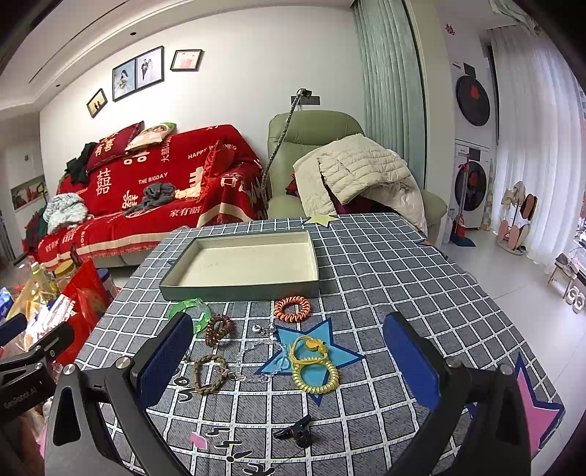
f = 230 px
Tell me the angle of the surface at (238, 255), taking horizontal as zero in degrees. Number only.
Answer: 1
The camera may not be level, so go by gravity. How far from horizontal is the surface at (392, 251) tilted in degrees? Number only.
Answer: 0
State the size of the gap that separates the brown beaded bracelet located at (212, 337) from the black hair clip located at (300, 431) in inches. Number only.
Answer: 6
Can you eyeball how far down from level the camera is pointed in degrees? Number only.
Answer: 25
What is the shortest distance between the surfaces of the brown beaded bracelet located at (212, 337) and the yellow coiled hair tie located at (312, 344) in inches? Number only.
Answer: 4
